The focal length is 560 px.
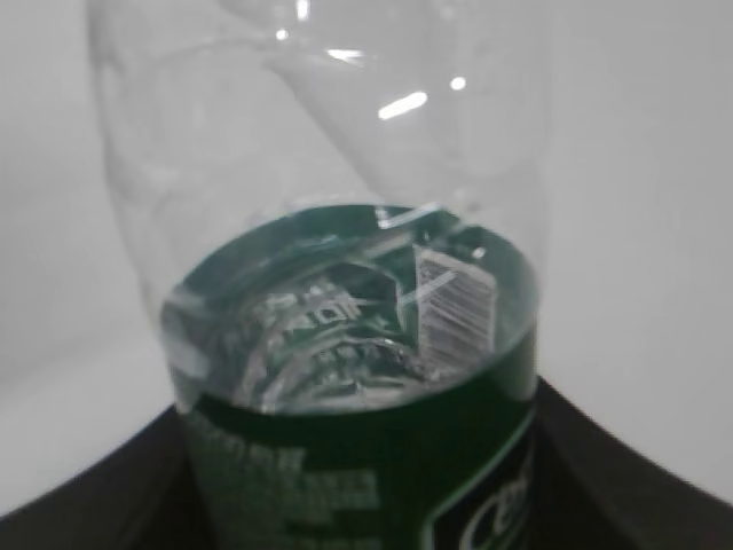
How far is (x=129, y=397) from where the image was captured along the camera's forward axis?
1.072 ft

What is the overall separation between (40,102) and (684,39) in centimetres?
41.9

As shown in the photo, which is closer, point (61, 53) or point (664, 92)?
point (664, 92)

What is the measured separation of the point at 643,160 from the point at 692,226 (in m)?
0.047

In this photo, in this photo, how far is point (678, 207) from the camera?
324 millimetres

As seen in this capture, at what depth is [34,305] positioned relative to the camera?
1.070 feet

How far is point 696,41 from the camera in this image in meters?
0.305

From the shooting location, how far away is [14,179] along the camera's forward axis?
363 mm

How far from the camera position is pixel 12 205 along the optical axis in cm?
35.2

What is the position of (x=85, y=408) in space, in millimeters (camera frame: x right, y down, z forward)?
(-155, 84, 309)

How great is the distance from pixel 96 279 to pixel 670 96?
0.356 m

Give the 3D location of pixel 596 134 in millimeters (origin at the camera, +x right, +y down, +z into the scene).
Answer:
(133, -70, 330)

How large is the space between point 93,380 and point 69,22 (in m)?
0.312

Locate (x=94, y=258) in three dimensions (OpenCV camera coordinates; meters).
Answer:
(-0.177, 0.003, 0.365)

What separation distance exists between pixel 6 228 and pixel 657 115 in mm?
386

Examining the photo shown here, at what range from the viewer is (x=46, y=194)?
0.371 m

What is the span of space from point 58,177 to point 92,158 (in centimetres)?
3.0

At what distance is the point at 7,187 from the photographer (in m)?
0.358

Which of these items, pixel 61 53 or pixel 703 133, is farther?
pixel 61 53

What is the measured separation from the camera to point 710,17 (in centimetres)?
30.5
